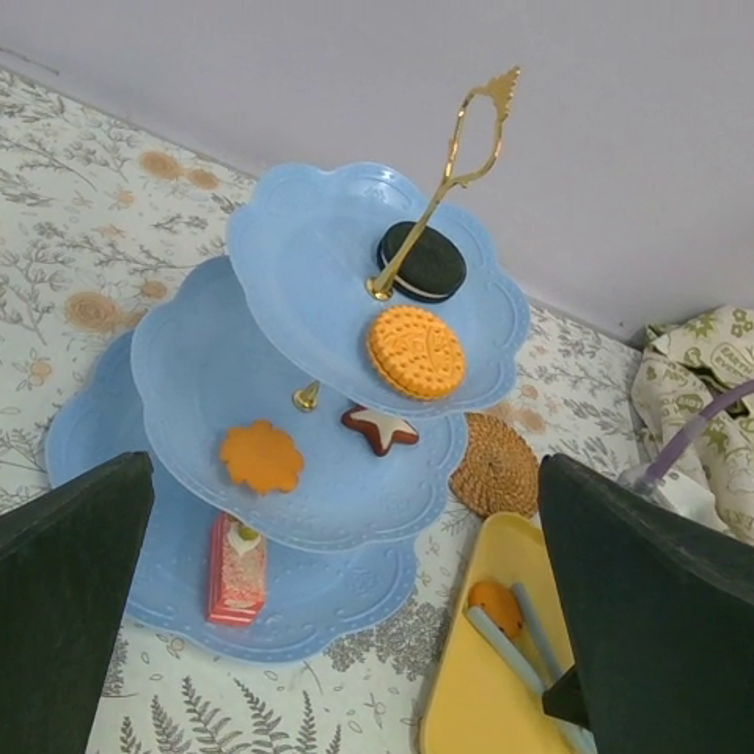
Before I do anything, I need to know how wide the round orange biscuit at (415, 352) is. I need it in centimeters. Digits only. 4.7
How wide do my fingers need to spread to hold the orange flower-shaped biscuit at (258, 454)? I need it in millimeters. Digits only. 43
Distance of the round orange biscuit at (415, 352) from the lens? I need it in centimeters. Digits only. 30.1
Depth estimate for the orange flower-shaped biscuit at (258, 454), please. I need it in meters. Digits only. 0.348
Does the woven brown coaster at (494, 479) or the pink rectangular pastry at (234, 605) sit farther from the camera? woven brown coaster
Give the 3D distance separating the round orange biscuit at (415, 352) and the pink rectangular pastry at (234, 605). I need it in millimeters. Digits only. 185
